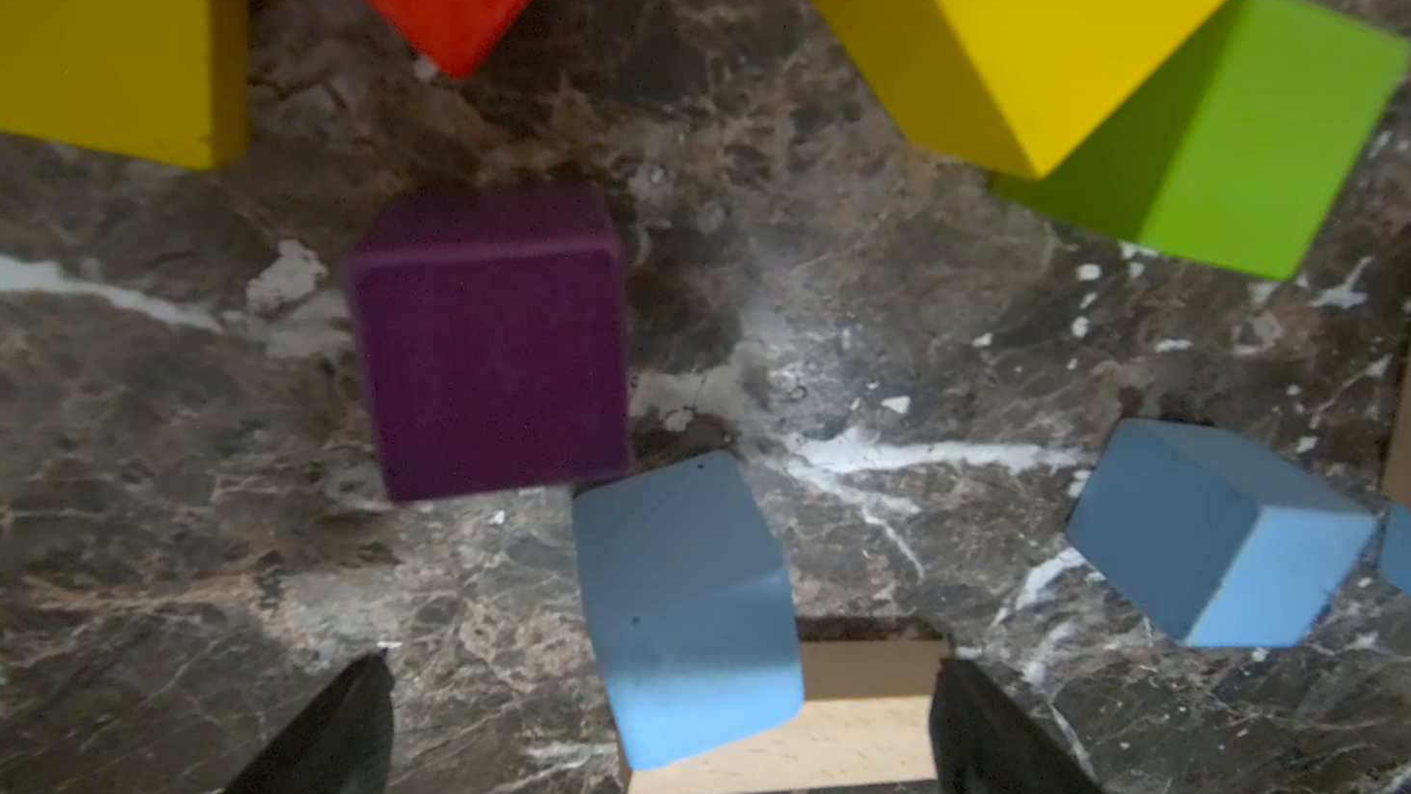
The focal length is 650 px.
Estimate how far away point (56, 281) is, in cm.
8.7
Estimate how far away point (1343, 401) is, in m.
0.150
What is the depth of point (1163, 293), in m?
0.127
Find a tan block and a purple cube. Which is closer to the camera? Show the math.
Tan block: at (853, 730), depth ≈ 13.4 cm
Purple cube: at (490, 340), depth ≈ 7.1 cm
Compare the depths: 7.1 < 13.4
Closer to the camera: purple cube
